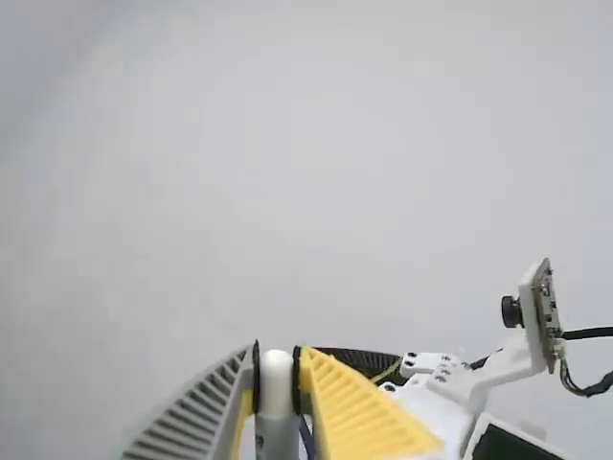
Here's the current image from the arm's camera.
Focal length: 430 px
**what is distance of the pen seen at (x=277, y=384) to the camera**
12.1 cm

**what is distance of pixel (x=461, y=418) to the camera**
22.9 cm

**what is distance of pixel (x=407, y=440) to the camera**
8.3 cm

